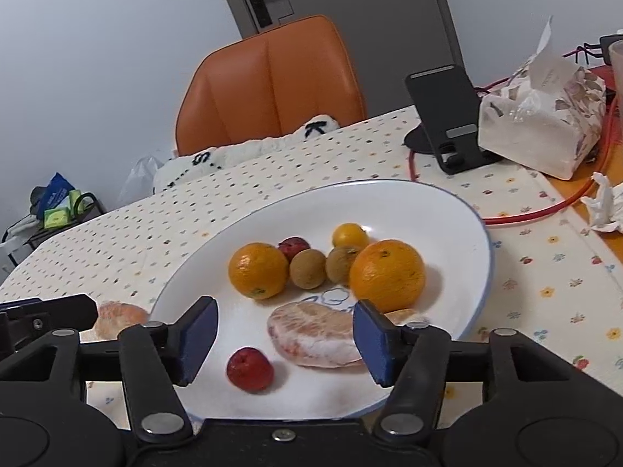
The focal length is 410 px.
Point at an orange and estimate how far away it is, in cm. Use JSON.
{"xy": [388, 276], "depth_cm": 20.3}
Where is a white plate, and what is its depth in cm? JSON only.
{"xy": [424, 216], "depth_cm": 25.0}
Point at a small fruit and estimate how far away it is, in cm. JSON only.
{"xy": [248, 369], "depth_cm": 19.7}
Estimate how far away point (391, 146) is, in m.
0.43
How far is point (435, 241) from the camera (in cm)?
23.5
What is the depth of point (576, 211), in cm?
22.4
